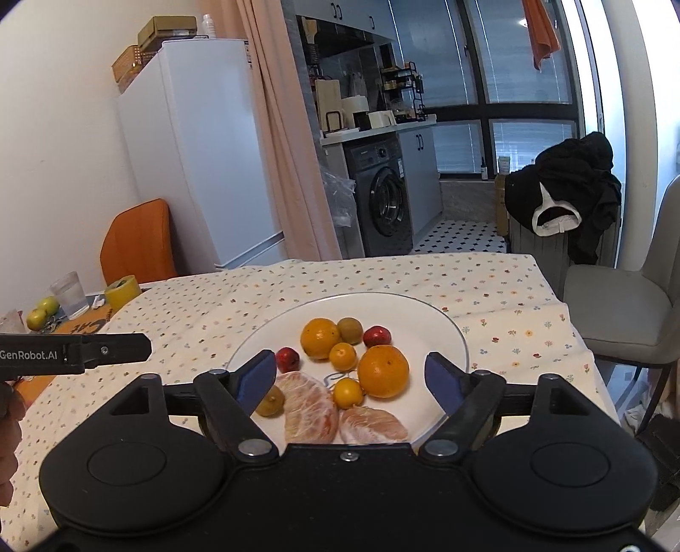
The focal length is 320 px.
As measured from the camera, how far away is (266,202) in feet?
3.99

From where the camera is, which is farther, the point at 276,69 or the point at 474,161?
the point at 474,161

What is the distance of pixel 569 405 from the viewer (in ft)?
0.22

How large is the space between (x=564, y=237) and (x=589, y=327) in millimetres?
386

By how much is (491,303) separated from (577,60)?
2.32 meters

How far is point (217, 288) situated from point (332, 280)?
0.716 ft

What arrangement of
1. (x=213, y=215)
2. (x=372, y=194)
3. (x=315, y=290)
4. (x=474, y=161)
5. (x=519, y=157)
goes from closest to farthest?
(x=315, y=290), (x=213, y=215), (x=372, y=194), (x=519, y=157), (x=474, y=161)

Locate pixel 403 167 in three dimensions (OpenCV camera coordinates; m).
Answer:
(0.374, -0.780, 2.079)

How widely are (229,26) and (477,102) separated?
2.03 m

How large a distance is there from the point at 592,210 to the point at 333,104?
1.41 meters

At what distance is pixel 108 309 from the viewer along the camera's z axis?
560 millimetres

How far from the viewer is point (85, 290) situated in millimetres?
1050

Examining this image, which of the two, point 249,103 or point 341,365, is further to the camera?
point 249,103

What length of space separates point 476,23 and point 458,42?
10.13 inches

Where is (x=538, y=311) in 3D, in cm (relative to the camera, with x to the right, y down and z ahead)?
(20.0, 3.3, 29.3)

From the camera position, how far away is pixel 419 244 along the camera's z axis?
2370mm

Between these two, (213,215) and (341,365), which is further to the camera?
(213,215)

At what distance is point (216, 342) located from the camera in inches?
14.83

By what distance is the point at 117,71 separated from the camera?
90.4cm

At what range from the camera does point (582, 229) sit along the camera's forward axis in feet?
2.71

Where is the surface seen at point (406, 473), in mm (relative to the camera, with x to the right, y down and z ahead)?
(10, 35, 50)

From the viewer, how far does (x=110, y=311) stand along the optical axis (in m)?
0.54

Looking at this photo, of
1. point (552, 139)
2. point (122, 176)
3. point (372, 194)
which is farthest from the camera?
point (552, 139)
